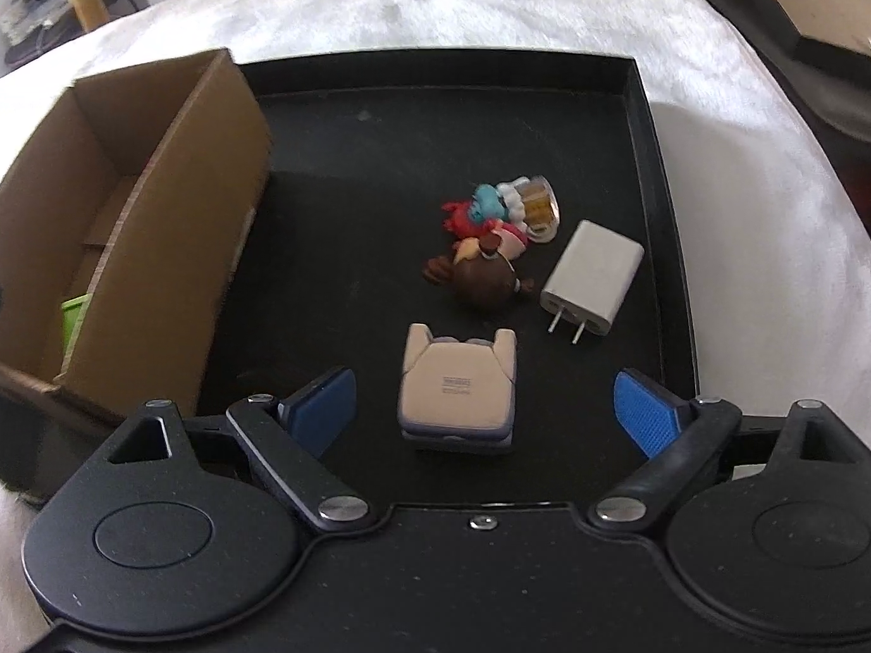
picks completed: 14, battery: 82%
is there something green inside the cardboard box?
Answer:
yes, there is
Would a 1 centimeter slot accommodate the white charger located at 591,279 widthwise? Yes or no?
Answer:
No.
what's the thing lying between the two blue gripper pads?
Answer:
a small beige and grey-blue toy-like piece
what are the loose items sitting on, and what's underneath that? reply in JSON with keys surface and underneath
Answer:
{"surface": "black tray", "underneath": "white cloth"}
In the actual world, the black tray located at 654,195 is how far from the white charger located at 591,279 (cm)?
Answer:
distance from the black tray located at 654,195 to the white charger located at 591,279 is roughly 6.5 centimeters
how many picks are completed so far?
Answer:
14 picks have been completed so far.
